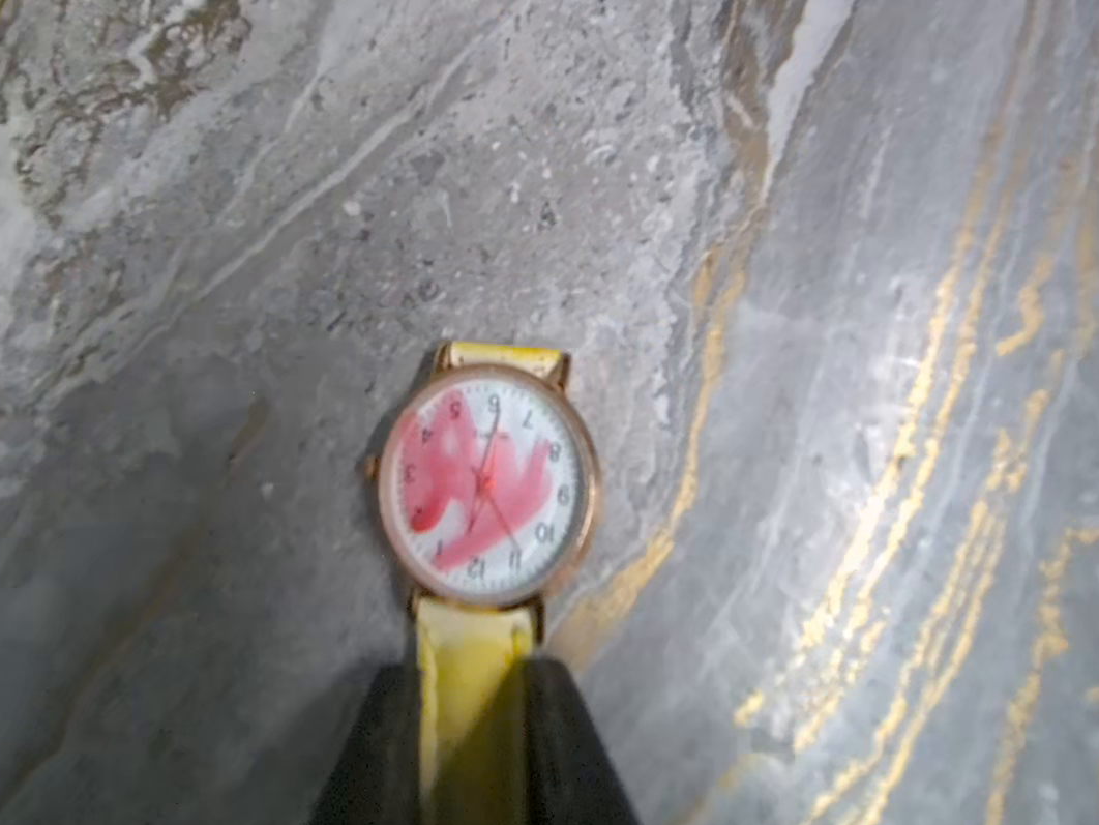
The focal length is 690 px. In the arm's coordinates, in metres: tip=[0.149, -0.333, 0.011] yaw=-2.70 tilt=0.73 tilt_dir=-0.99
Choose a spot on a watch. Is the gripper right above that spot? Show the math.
Watch: pixel (486, 478)
Going straight down, the gripper lands at: (483, 706)
Gap right in the image ~ 0.001 m
Gap up in the image ~ 0.028 m
Image right, in the arm's axes = (cos(yaw), sin(yaw)) = (cos(-2.70), sin(-2.70)) = (-0.904, -0.427)
Image up, in the arm's axes = (-sin(yaw), cos(yaw)) = (0.427, -0.904)
Move = gap right * image right + gap up * image up = 0.001 * (-0.904, -0.427) + 0.028 * (0.427, -0.904) = (0.011, -0.026) m
Target = tip + move = (0.149, -0.333) + (0.011, -0.026) = (0.160, -0.359) m
Distance to move = sqrt(0.011**2 + (-0.026)**2) = 0.028 m
Lined up (within 0.02 m)? 0.028 >= 0.02, so no
